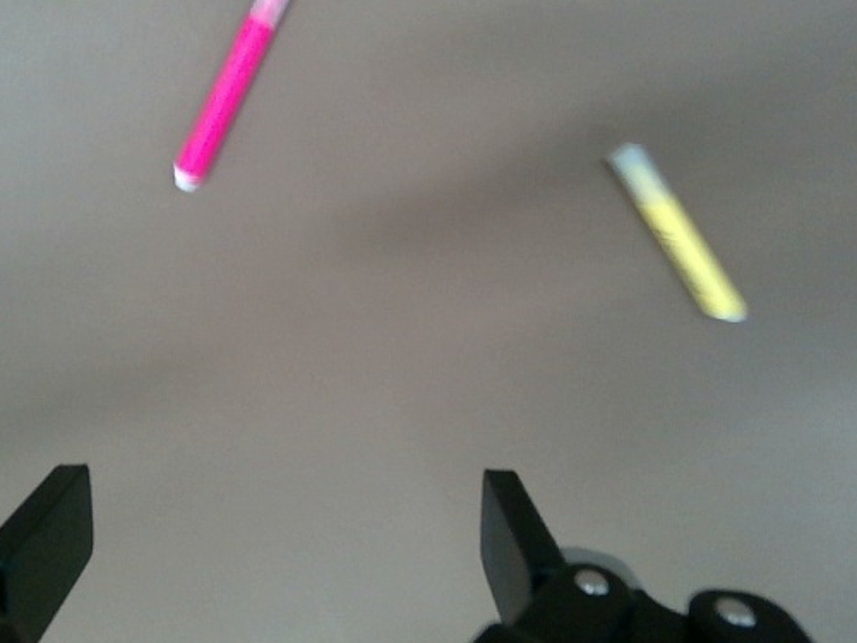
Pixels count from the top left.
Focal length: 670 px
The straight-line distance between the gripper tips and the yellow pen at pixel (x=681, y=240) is 32.2 cm.
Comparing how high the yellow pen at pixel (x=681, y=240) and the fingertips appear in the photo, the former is higher.
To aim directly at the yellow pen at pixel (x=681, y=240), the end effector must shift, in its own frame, up.
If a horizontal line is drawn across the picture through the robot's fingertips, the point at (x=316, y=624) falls below it.
